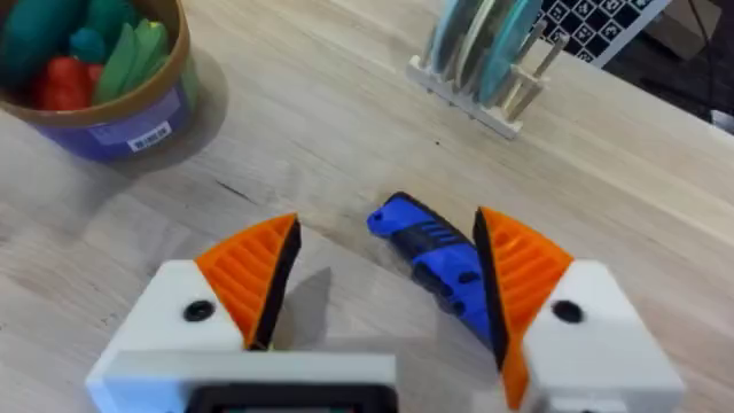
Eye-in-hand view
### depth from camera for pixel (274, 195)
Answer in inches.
Roughly 14.2 inches

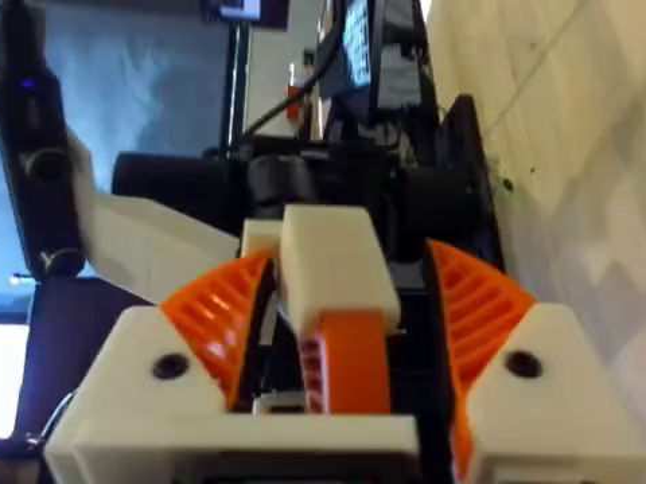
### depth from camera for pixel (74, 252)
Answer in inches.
Roughly 10.5 inches

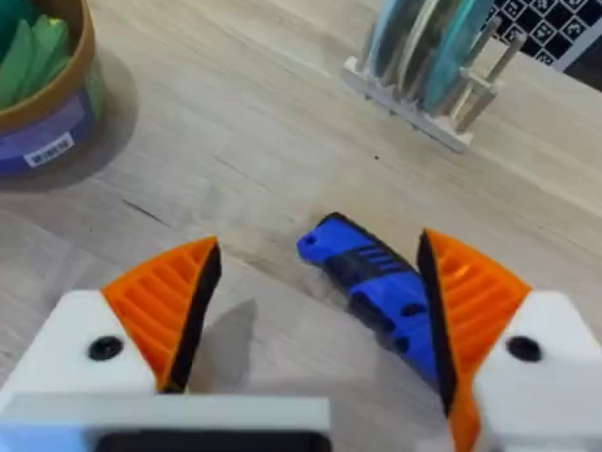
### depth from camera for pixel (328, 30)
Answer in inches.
Roughly 17.4 inches

